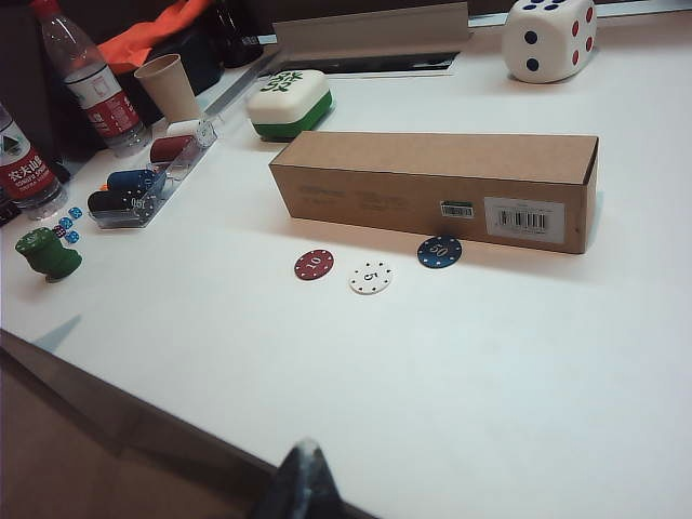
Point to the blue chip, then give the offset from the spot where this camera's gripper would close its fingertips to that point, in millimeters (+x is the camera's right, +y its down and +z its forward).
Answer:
[439,251], offset (85, -43, 333)

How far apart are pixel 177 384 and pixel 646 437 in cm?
33.2

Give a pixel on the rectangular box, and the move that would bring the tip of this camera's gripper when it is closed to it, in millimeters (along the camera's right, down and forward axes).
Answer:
(431, 187), offset (75, -96, 314)

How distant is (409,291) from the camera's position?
40.7cm

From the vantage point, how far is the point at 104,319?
491 mm

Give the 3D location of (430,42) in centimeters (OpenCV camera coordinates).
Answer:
(12.0, -32.9, 75.5)

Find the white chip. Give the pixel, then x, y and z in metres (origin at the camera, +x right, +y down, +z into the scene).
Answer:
[370,278], at (0.016, 0.018, 0.428)

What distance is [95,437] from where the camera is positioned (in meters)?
1.192

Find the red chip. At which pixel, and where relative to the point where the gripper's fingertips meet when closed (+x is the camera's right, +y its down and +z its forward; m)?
[313,265], offset (-0.028, -0.030, 0.366)

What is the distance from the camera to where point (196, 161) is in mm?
683

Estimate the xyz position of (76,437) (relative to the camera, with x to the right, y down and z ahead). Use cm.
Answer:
(-67.7, 44.0, 121.1)

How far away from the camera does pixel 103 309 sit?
0.502m

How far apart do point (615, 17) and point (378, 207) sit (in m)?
0.471

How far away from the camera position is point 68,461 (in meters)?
1.165

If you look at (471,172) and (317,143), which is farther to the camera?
(317,143)

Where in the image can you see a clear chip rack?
[146, 189]

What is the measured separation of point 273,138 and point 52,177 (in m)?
0.307

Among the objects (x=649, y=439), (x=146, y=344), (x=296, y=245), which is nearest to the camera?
(x=649, y=439)

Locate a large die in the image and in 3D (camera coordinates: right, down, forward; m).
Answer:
(548, 38), at (0.216, -0.242, 0.544)

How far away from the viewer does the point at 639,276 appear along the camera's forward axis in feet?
1.173

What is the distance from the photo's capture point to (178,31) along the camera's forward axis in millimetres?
857

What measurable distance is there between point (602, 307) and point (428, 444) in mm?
157

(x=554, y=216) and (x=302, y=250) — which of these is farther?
(x=302, y=250)
